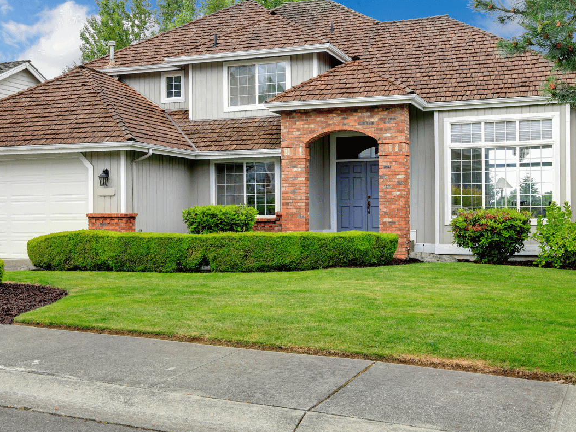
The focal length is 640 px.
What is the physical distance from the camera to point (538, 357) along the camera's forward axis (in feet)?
20.1

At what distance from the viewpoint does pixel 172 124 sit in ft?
61.9

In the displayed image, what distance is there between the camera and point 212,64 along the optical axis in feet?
61.8

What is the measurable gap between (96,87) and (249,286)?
9709mm

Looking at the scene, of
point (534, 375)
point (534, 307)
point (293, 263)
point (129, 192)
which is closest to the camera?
point (534, 375)

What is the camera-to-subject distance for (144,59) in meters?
20.4

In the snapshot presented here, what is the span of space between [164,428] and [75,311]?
420 cm

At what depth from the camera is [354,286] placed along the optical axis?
418 inches

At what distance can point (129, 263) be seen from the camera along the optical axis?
44.5 feet

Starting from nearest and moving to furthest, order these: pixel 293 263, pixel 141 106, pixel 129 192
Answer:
pixel 293 263 < pixel 129 192 < pixel 141 106

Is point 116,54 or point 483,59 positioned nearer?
point 483,59

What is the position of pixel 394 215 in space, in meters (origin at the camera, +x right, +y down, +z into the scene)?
(2.54, -0.01, 15.39)

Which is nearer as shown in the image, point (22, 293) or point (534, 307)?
point (534, 307)

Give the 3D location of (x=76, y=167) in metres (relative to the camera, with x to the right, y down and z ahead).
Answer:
(-5.38, -1.23, 16.05)

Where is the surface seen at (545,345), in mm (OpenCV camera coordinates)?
(2597, 1308, 6551)

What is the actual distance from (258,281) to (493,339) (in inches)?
213

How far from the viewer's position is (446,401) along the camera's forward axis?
5.02 metres

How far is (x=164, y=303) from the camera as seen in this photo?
9.06 m

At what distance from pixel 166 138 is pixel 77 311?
932cm

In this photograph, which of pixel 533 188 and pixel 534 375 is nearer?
pixel 534 375

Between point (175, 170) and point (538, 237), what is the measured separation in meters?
9.48

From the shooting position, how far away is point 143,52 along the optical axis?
21.0 meters

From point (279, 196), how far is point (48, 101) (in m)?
7.00
